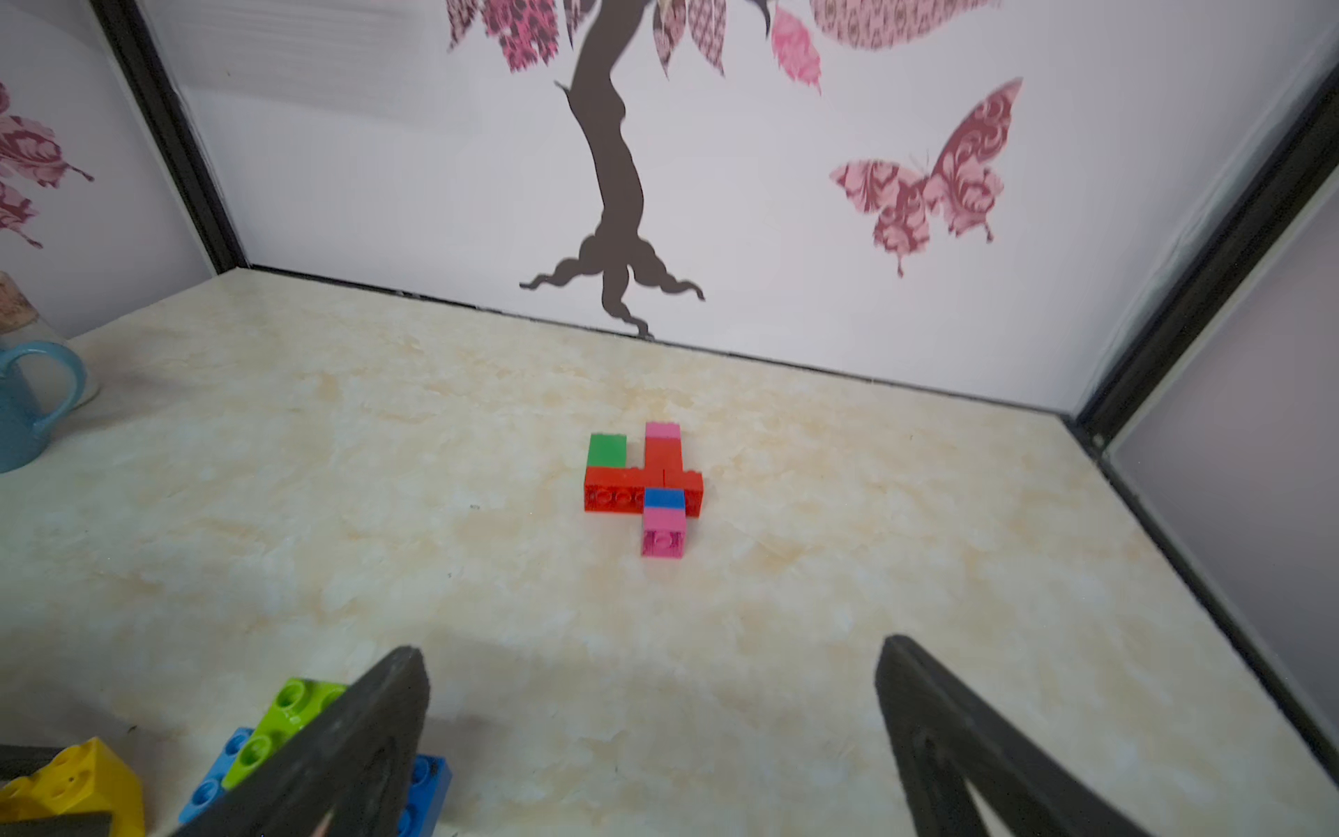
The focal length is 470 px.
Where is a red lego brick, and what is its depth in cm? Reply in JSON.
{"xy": [616, 486], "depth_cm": 37.3}
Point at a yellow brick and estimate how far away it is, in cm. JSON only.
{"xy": [95, 792], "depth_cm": 20.5}
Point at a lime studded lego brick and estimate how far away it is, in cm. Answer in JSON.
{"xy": [304, 699], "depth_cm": 16.9}
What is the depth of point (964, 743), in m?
0.071
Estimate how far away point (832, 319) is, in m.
0.594
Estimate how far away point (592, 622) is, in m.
0.319
